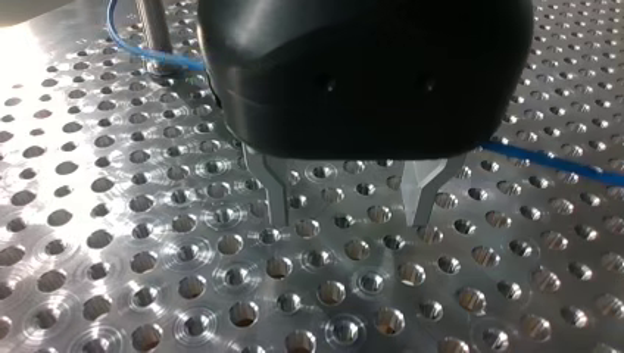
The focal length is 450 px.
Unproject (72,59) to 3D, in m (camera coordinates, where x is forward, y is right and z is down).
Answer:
(0.245, -0.133, -0.071)

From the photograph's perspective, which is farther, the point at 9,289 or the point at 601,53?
the point at 601,53

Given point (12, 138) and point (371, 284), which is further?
point (12, 138)

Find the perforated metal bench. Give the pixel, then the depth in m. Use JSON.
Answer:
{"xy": [146, 293], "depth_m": 0.143}

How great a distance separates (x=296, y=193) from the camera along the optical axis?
17.7 centimetres

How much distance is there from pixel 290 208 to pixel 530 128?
0.407 feet

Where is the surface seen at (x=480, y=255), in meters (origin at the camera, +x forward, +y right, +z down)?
(0.159, 0.058, 0.023)

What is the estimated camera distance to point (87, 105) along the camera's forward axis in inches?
8.46

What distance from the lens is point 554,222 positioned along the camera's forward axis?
0.170m

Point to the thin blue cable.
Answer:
[548, 159]

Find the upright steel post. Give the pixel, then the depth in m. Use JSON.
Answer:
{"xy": [153, 34], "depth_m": 0.220}

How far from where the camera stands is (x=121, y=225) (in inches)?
6.39

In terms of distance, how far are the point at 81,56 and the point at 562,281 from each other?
259mm

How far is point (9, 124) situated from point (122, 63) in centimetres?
6.5

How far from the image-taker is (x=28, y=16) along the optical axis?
0.286 m

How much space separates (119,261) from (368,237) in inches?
3.39

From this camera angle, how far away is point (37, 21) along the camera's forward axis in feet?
0.908

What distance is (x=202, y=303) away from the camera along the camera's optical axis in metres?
0.141

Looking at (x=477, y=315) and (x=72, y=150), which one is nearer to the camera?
(x=477, y=315)

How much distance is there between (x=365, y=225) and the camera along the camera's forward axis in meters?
0.166
